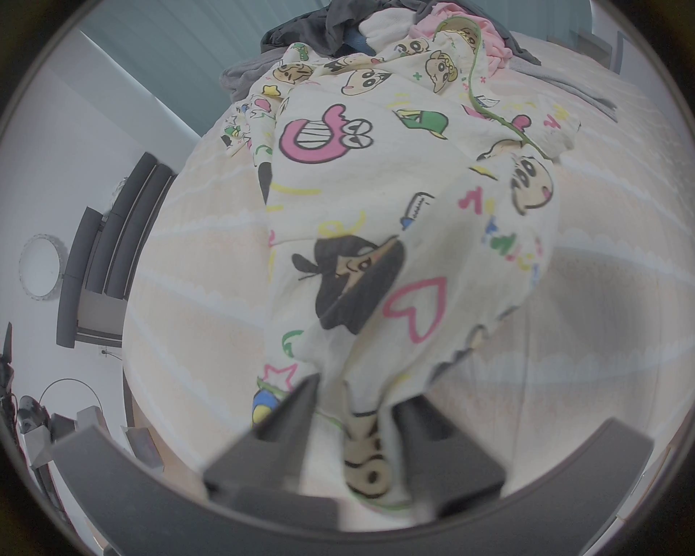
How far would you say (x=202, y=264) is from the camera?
0.159m

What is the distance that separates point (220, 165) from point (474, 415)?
1.277ft

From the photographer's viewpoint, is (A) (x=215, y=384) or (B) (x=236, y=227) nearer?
(A) (x=215, y=384)

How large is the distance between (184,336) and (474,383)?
22.9cm

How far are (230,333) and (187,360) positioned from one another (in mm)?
71

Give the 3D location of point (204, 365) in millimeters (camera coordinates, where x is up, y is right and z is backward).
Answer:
(-72, -117, -122)

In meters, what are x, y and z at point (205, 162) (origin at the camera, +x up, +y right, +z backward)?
(0.222, -0.273, -0.271)

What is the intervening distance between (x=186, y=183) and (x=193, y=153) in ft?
0.609

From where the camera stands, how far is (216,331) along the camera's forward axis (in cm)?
12.7

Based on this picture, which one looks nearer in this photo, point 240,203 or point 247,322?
point 247,322

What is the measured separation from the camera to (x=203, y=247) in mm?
167

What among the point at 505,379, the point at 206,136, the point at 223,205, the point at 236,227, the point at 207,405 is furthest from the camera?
the point at 206,136

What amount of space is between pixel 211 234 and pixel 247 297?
10.4cm

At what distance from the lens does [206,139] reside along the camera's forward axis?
0.354 meters

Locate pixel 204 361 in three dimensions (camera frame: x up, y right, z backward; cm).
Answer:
(-6.8, -11.7, -12.3)

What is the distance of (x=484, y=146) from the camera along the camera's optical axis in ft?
0.338

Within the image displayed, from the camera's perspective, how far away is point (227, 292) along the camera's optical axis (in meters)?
0.134

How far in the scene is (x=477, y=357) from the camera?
0.075 m

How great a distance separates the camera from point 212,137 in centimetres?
33.2

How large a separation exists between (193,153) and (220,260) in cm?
48.4

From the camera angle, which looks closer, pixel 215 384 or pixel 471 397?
pixel 471 397

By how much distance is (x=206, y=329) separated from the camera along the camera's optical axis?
0.429 ft

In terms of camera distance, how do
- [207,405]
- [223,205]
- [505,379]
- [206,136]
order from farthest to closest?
[206,136] > [223,205] > [207,405] > [505,379]
